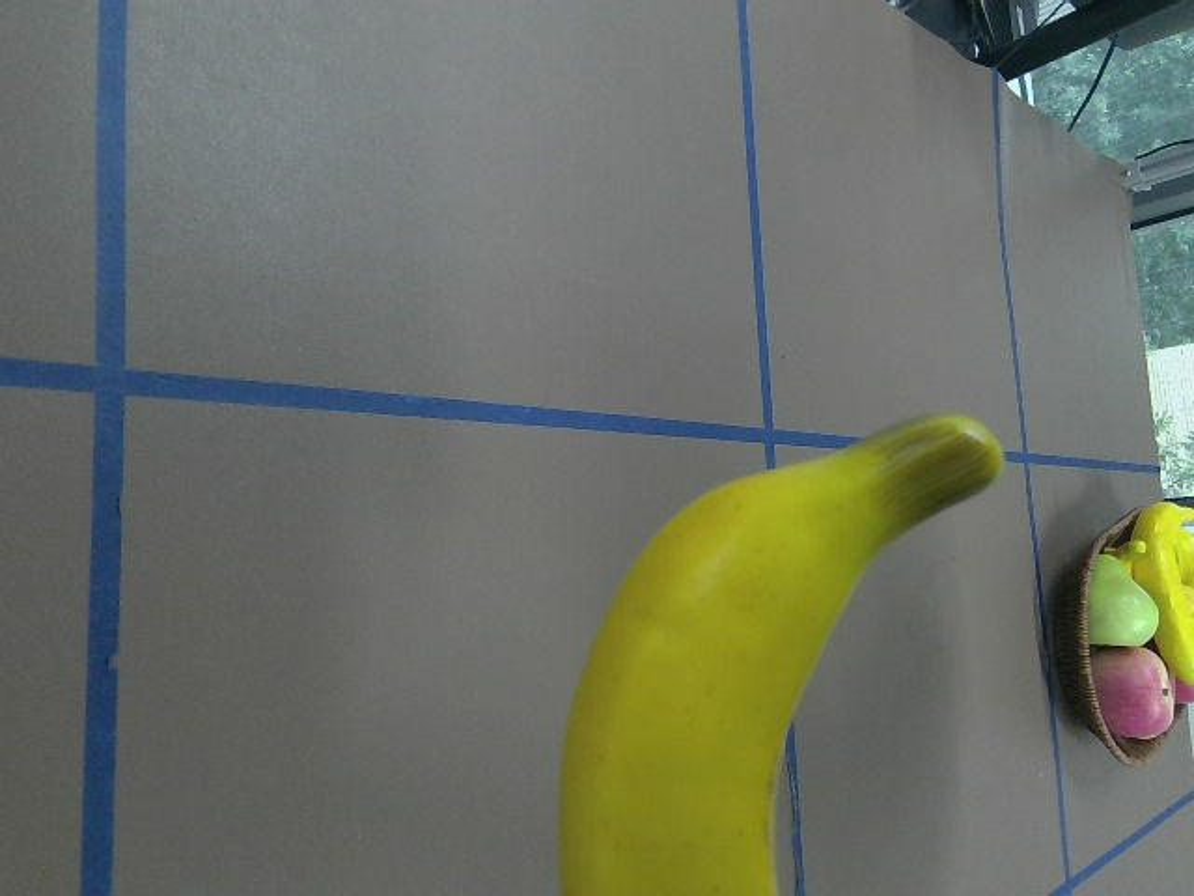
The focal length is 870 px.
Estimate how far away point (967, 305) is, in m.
0.79
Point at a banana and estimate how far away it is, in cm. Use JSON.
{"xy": [722, 615], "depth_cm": 14.3}
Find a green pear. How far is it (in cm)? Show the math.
Position in the image: (1125, 616)
Edges: (1123, 564), (1123, 644)
Span in pixels = 644 − 564 = 80 px
Real span ≈ 7.6 cm
Distance = focal length × real span ÷ span in pixels = 870 × 7.6 ÷ 80 = 82.7 cm
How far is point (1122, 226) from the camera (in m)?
1.10
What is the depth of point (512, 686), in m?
0.42
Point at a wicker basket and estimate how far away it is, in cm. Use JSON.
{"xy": [1071, 633], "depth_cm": 80.1}
